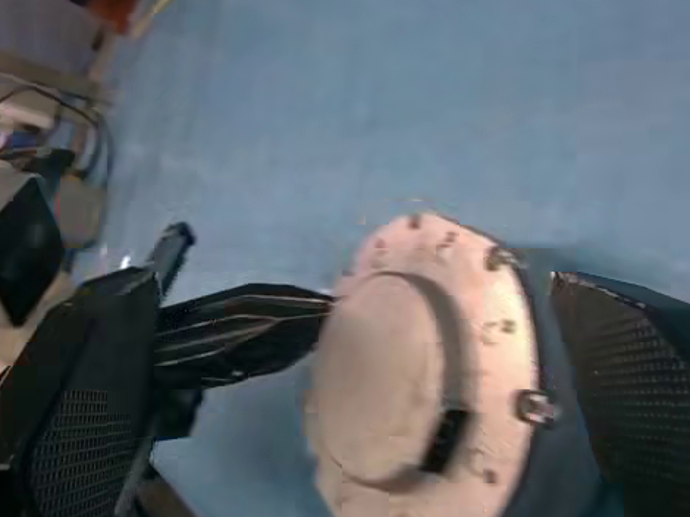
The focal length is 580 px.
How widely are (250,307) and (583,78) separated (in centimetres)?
12.4

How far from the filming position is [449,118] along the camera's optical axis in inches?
9.09

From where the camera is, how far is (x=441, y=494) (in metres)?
0.13

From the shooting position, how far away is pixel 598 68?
17.9cm

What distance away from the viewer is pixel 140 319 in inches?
3.62

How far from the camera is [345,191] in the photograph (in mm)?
284

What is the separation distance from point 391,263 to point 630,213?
65 mm

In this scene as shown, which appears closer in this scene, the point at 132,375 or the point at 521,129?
the point at 132,375

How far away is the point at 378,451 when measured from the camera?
0.14m

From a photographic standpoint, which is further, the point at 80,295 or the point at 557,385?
the point at 557,385

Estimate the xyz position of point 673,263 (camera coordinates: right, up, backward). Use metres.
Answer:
(0.081, -0.001, -0.151)

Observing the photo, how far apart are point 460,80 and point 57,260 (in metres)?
0.17

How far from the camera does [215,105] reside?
0.48 metres

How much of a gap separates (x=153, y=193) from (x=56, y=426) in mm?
552

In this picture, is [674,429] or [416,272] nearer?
[674,429]

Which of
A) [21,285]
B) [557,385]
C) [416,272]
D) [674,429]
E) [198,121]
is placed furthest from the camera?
[198,121]

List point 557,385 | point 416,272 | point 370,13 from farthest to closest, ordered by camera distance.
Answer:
point 370,13, point 416,272, point 557,385

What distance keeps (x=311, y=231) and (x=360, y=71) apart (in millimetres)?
86

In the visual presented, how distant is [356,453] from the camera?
0.499 ft

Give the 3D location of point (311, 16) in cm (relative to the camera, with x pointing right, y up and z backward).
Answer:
(-2.1, 15.4, -36.1)

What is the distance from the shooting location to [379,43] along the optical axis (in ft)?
0.94

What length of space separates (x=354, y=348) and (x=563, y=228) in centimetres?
7.3

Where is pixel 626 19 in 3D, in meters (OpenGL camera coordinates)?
(0.083, 0.071, -0.174)
